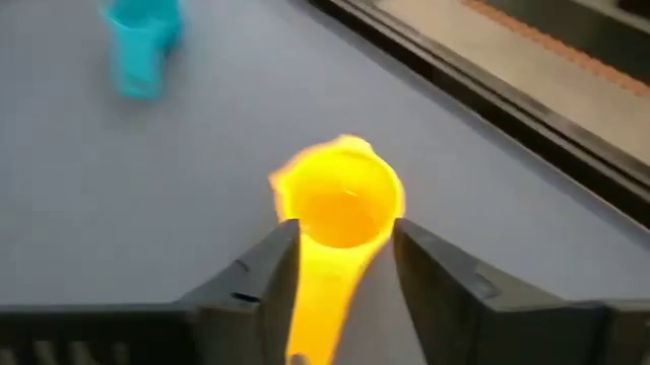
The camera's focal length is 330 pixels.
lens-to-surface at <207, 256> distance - 22cm.
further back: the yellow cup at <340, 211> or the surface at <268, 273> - The yellow cup at <340, 211>.
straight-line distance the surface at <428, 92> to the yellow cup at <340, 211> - 15cm.
